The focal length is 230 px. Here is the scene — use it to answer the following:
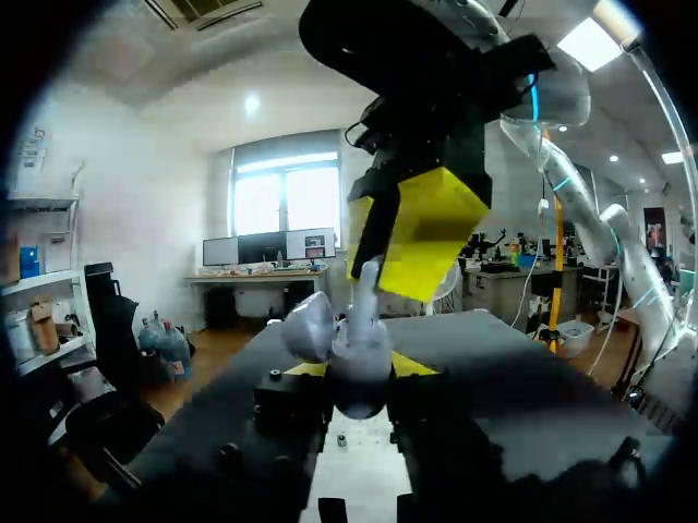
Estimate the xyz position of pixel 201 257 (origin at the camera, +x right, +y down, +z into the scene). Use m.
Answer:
(-2.125, -0.121, 2.559)

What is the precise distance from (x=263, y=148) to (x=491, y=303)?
3302 mm

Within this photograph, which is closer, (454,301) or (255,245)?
(454,301)

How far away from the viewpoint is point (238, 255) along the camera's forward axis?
2.528 m

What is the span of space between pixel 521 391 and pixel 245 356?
0.533 m

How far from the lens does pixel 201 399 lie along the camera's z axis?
262mm

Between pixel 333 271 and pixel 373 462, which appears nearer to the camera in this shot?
pixel 373 462

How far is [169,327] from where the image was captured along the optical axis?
1348mm

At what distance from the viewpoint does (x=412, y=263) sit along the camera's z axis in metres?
0.070

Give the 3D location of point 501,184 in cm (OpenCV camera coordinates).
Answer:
(198.3, -114.8, 262.2)

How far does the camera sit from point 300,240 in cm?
253.1

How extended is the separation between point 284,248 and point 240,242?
0.597 meters

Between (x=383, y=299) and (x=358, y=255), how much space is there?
110.01 inches

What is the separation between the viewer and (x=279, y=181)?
2.915 metres

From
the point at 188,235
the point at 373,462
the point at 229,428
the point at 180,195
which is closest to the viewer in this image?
the point at 373,462

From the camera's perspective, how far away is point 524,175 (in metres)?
2.560

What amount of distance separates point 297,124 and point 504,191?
2.917 metres

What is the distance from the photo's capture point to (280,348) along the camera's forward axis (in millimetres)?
488

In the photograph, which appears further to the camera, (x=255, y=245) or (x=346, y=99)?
(x=255, y=245)

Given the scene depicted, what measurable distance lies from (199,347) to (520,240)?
12.369 feet

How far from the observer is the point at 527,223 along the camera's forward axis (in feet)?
8.595

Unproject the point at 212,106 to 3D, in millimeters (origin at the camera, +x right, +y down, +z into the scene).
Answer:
(-1586, -1732, 1629)

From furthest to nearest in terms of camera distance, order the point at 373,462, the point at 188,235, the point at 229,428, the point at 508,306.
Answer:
the point at 188,235 > the point at 508,306 > the point at 229,428 > the point at 373,462
